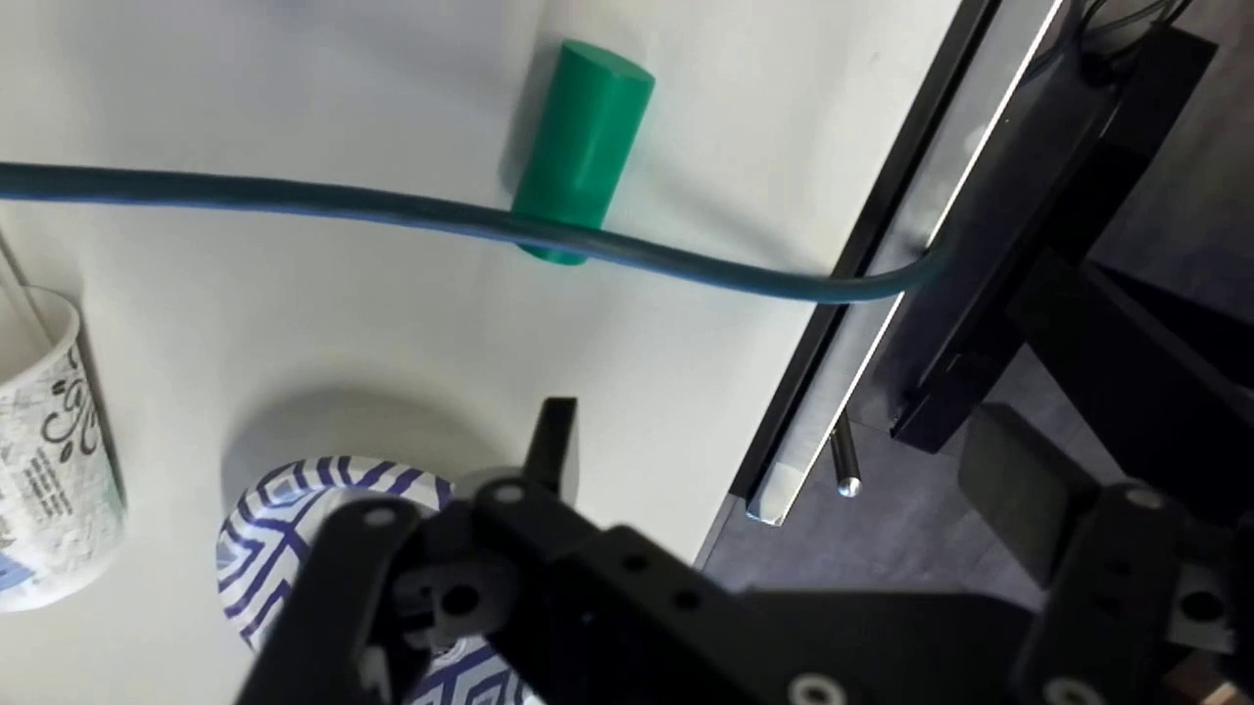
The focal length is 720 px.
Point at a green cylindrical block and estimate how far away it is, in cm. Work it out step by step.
Location: (602, 86)
Edge pixels: (539, 124), (628, 151)
Span in pixels = sqrt((628 - 539)^2 + (151 - 124)^2) = 93 px
Physical span: about 2.8 cm
Distance from the camera = focal length * physical span / span in pixels = 720 * 2.8 / 93 = 21.7 cm
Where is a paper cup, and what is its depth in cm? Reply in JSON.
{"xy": [63, 512], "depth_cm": 28.8}
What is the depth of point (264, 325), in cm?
28.5
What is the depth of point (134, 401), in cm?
31.3
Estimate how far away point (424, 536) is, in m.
0.11
